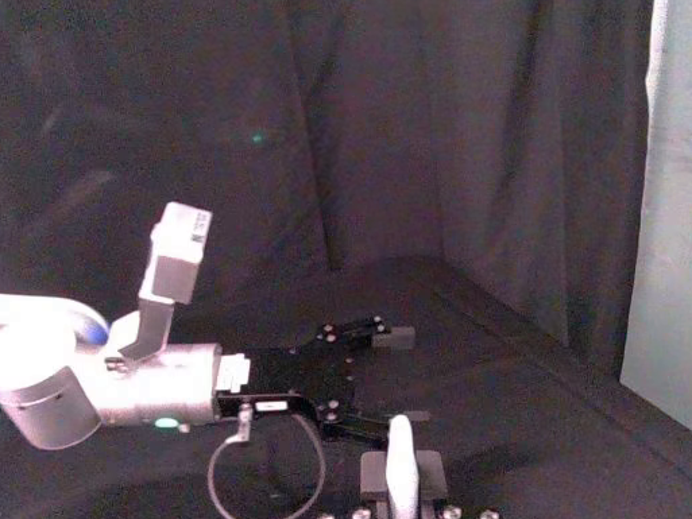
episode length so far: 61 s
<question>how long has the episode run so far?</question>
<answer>61 s</answer>
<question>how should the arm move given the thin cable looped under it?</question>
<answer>Move slowly and keep the loop clear so it doesn't snag or get pulled tight.</answer>
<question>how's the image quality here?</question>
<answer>Grainy and soft, with blown-out highlights</answer>
<question>Need depth of the spot at <246, 103> from the camera. No need to be exact. Reply in plain English.</question>
<answer>The spot at <246, 103> appears at a camera distance of 745 mm.</answer>
<question>Which is more close to camera, the spot at <402, 463> or the spot at <123, 278>? Reply in plain English.</question>
<answer>Of the spot at <402, 463> and the spot at <123, 278>, the shallower in depth is the spot at <402, 463>.</answer>
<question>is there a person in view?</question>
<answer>No, nobody in view</answer>
<question>Any idea how far the spot at <402, 463> is from the spot at <491, 233>? No need to be exact. Reply in plain English.</question>
<answer>The straight-line distance between the spot at <402, 463> and the spot at <491, 233> is 772 mm.</answer>
<question>How far into the scene is the spot at <37, 464>, counting from the camera? No need to be exact. Reply in plain English.</question>
<answer>In camera coordinates, the spot at <37, 464> has a depth of 507 mm.</answer>
